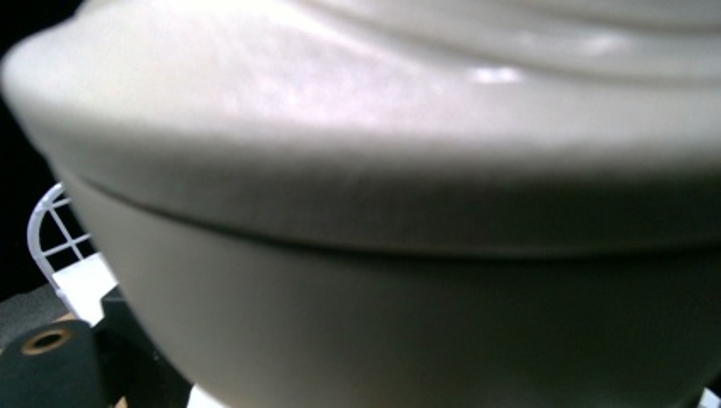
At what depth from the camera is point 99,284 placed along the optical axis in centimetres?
20.8

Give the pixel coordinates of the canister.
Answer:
(408, 281)
